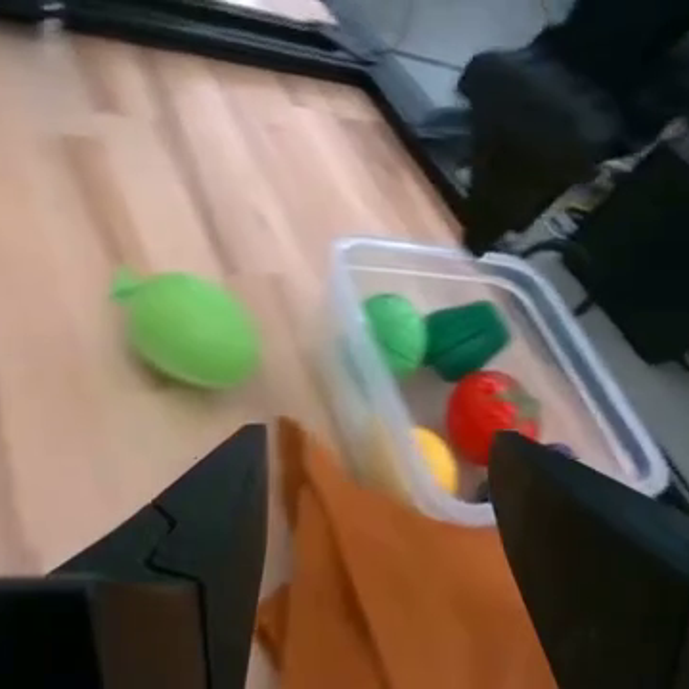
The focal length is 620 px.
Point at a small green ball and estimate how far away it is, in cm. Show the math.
Pixel: (393, 318)
Edges: (382, 296), (417, 366)
Span in pixels = √((417 − 382)² + (366 − 296)²) = 78 px
Actual span ≈ 4.4 cm
Distance = focal length × actual span ÷ span in pixels = 620 × 4.4 ÷ 78 = 35.0 cm
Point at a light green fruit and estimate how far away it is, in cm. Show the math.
Pixel: (190, 326)
Edges: (126, 307), (258, 351)
Span in pixels = √((258 − 126)² + (351 − 307)²) = 139 px
Actual span ≈ 6.9 cm
Distance = focal length × actual span ÷ span in pixels = 620 × 6.9 ÷ 139 = 30.8 cm
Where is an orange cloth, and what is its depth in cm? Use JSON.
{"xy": [399, 613], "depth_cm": 23.8}
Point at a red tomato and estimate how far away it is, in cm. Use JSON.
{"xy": [492, 408], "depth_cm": 34.0}
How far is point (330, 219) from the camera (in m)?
0.472
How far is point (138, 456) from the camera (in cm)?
28.6
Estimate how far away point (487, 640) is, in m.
0.242
